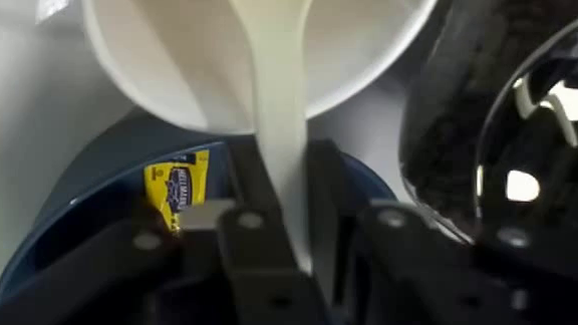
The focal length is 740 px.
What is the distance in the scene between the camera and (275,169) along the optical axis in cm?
16.6

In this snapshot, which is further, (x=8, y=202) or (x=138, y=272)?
(x=8, y=202)

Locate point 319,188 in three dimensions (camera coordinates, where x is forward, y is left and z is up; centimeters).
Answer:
(15.3, -0.6, -0.5)

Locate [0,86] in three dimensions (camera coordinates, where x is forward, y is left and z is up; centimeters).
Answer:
(29.0, 12.0, 3.1)

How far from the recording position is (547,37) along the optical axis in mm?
199

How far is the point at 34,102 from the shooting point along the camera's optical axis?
0.988 feet

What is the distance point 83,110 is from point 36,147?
0.094ft

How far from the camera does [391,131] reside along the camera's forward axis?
0.37 metres

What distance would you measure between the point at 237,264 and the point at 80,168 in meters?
0.19

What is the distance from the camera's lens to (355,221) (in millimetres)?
136

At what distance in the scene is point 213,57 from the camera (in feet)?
0.63

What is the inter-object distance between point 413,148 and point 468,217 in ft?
0.11

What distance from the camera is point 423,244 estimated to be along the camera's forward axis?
12.7 cm

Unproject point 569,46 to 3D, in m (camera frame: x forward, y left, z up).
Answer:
(0.195, -0.067, 0.029)

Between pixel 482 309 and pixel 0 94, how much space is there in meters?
0.24

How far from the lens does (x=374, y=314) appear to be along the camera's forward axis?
130 millimetres

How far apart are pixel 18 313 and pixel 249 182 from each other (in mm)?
59

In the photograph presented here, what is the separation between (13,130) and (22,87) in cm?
2.3

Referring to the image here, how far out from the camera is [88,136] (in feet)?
1.05
